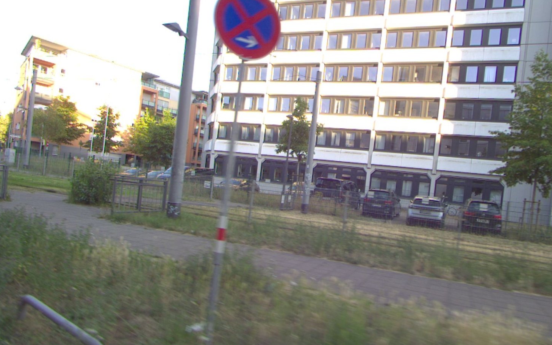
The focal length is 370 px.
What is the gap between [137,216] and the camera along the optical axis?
10.2 m

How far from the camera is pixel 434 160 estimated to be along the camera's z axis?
32636 mm

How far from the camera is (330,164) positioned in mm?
37160

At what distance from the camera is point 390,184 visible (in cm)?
3483

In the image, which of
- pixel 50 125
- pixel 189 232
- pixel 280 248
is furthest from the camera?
pixel 50 125

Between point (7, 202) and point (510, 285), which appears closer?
point (510, 285)

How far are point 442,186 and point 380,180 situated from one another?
695 centimetres

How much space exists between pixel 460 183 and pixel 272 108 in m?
20.5

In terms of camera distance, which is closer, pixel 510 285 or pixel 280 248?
pixel 510 285

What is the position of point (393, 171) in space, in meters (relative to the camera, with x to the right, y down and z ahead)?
(11.13, -0.10, 34.44)

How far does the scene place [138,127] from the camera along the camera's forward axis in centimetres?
6407

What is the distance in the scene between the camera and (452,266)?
6619 millimetres

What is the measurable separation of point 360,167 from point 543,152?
20.6 meters

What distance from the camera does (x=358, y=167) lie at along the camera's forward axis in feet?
118

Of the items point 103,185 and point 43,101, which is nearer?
point 103,185

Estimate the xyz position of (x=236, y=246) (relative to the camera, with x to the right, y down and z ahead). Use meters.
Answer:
(-0.77, 1.44, 7.59)

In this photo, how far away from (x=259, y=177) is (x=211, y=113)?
1213 cm

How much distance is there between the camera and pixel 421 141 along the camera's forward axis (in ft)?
110

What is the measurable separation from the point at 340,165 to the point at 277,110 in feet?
30.1

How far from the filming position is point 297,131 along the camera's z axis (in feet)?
69.2

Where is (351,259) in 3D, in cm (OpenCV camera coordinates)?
(144, 159, 693)

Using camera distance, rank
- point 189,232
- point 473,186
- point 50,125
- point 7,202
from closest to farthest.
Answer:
point 189,232 < point 7,202 < point 473,186 < point 50,125

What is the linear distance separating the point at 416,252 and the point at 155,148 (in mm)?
45911
